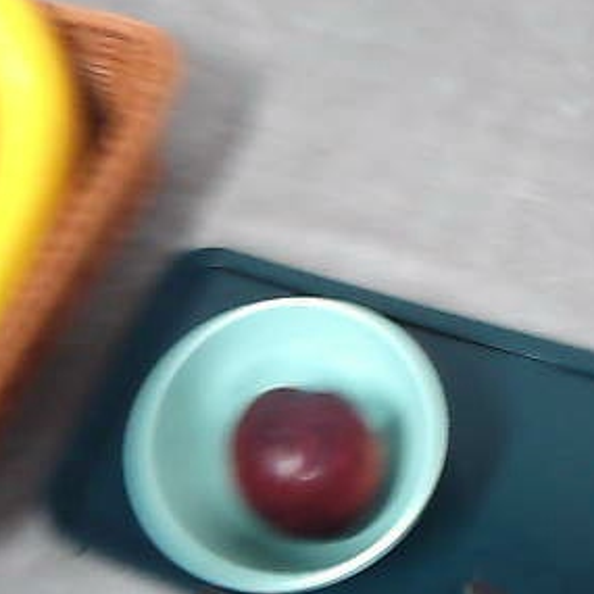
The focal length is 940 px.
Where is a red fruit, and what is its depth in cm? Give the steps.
Position in the image: (311, 465)
Endpoints: (234, 462), (384, 462)
Span in pixels = 384 - 234 = 150 px
Physical span ≈ 5.9 cm
Depth = focal length × physical span / span in pixels = 940 × 5.9 / 150 = 37.0 cm
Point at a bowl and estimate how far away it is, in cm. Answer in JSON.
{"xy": [307, 342], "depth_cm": 39.3}
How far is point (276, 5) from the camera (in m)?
0.537
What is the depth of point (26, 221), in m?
0.430
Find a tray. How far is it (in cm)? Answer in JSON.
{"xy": [565, 499], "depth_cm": 38.5}
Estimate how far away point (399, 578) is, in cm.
38.3
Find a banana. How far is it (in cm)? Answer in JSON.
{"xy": [28, 107], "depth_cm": 44.1}
